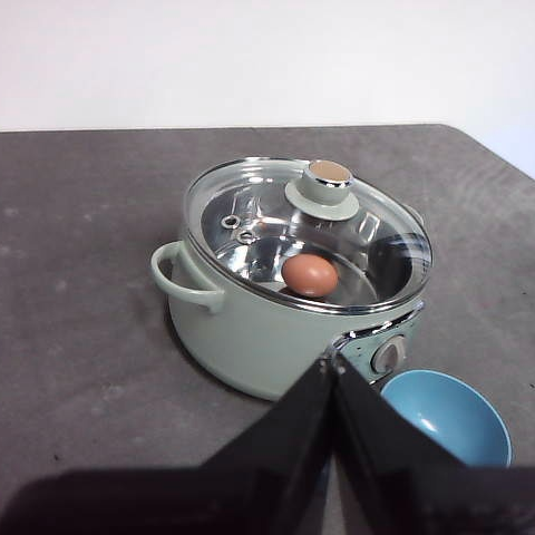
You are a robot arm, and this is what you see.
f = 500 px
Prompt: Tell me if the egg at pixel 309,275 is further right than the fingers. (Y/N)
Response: N.

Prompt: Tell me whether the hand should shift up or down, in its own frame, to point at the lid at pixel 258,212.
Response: Down.

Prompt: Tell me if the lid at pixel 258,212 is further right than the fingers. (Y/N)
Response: N.

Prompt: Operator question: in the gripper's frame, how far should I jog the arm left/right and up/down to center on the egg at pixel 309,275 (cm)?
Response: Left 2.4 centimeters / down 11.8 centimeters.

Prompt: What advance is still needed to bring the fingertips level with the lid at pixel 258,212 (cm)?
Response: ~39.7 centimeters.

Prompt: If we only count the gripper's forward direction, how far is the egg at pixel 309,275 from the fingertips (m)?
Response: ~0.377 meters.

